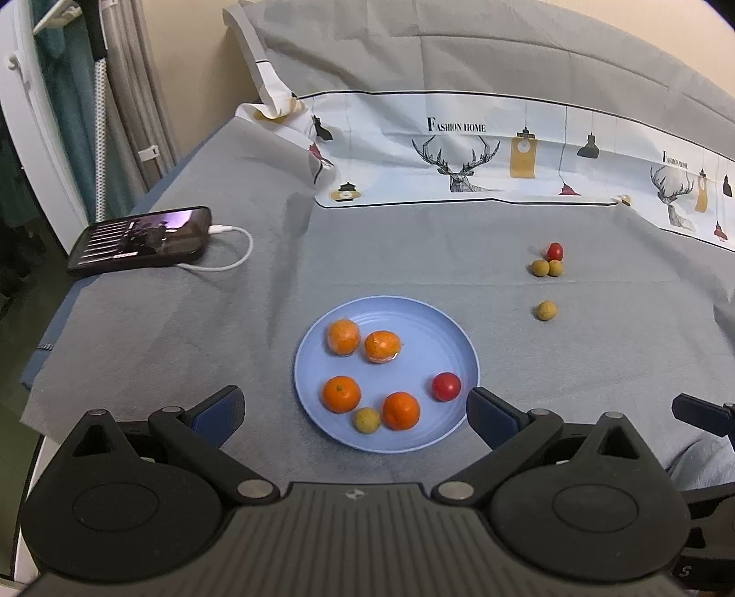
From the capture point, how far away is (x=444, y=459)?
30.9 cm

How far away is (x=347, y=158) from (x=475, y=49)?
0.356 m

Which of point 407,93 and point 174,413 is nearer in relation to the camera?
point 174,413

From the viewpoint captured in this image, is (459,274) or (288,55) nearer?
(459,274)

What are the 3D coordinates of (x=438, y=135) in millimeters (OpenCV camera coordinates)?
(164, -349, 620)

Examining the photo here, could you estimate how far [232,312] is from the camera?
1.063 feet

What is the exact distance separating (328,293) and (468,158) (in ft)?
1.462

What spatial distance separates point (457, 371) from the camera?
36.7 cm

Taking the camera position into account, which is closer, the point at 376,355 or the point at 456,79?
the point at 376,355

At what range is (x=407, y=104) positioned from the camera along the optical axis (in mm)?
585

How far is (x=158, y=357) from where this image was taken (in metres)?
0.233

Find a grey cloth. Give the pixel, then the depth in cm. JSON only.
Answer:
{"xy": [414, 257], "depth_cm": 51.3}

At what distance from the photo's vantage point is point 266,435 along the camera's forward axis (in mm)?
288

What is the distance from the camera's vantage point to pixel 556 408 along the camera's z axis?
1.101 feet

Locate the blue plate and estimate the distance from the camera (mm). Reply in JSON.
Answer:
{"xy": [453, 335], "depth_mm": 390}

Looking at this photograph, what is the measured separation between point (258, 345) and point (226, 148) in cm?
26.6

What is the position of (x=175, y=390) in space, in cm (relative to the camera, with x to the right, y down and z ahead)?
(-14.2, 6.5, 23.3)

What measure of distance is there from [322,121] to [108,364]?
1.886ft

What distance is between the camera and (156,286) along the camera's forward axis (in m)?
0.263

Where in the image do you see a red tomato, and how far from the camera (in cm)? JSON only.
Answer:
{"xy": [446, 386], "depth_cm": 33.8}
